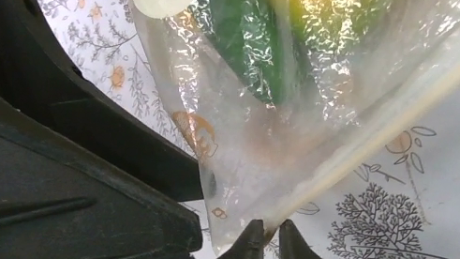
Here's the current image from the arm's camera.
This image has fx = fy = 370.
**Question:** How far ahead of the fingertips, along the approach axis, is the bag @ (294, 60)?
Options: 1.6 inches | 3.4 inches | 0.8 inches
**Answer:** 1.6 inches

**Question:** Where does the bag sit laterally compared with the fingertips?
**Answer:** 0.3 inches right.

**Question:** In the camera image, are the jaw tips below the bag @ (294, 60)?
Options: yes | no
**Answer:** yes

